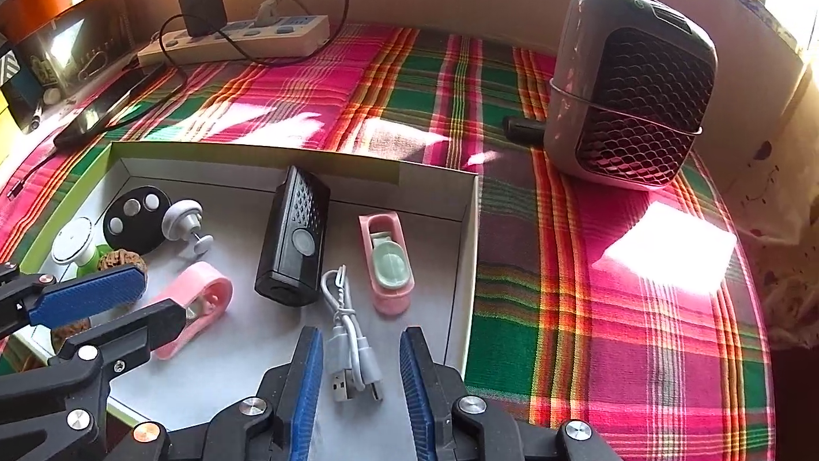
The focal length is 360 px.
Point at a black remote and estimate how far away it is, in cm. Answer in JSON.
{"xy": [288, 277], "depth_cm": 14.2}
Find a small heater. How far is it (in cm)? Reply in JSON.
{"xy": [630, 87], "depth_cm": 13.7}
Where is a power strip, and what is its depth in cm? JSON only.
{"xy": [291, 35], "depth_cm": 31.1}
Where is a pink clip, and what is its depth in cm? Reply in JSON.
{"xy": [202, 282], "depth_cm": 14.6}
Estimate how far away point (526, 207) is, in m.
0.194
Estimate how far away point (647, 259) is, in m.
0.166
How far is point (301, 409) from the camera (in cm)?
8.0
